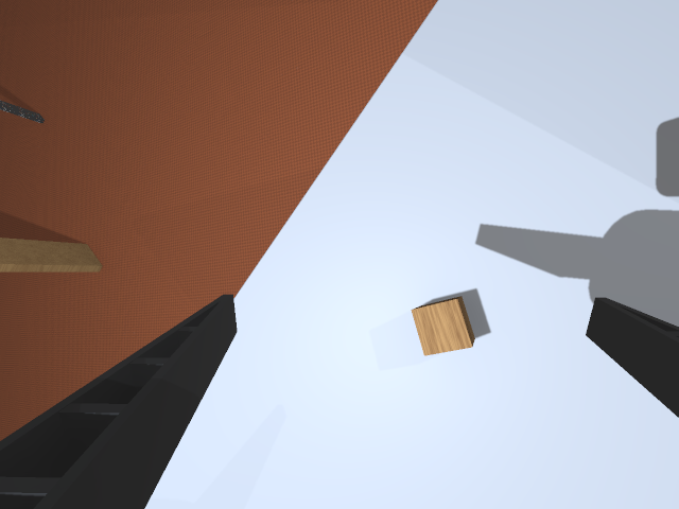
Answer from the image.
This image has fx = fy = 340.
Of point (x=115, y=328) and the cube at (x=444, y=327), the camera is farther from point (x=115, y=328).
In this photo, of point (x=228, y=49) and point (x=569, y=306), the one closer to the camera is point (x=569, y=306).
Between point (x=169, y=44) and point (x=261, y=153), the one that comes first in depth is point (x=261, y=153).
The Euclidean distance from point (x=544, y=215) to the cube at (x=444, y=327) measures 10.6 cm.
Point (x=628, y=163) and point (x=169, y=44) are 205.6 cm apart.
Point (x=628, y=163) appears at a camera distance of 22.0 cm.
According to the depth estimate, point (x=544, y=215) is 23.8 cm from the camera.
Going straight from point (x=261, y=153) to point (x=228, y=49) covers 53.9 cm.
